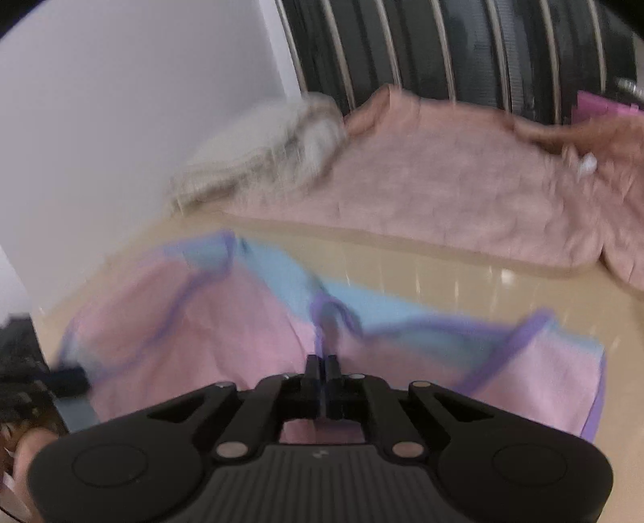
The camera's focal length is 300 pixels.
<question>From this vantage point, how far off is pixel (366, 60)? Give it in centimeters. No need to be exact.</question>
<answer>About 61 cm</answer>
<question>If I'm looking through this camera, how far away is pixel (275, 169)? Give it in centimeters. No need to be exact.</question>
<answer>About 43 cm</answer>
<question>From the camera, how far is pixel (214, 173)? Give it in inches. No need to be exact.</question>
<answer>About 19 in</answer>
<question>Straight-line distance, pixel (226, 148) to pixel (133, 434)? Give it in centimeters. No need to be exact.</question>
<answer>About 60 cm</answer>
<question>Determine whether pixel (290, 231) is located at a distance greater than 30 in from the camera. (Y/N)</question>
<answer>N</answer>
